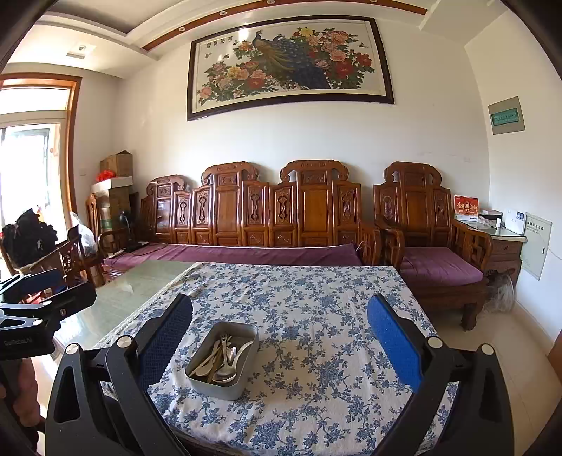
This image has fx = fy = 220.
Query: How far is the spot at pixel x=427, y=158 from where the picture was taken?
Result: The camera is 137.6 centimeters from the spot at pixel x=427, y=158.
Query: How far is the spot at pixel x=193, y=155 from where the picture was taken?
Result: The camera is 177.9 centimeters from the spot at pixel x=193, y=155.
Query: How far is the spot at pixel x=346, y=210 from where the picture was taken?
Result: The camera is 154.8 centimeters from the spot at pixel x=346, y=210.
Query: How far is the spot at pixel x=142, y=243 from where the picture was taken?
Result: The camera is 183.1 centimeters from the spot at pixel x=142, y=243.
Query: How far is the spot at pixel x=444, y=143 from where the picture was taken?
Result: The camera is 129.8 centimeters from the spot at pixel x=444, y=143.
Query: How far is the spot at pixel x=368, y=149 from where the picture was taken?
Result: The camera is 148.3 centimeters from the spot at pixel x=368, y=149.
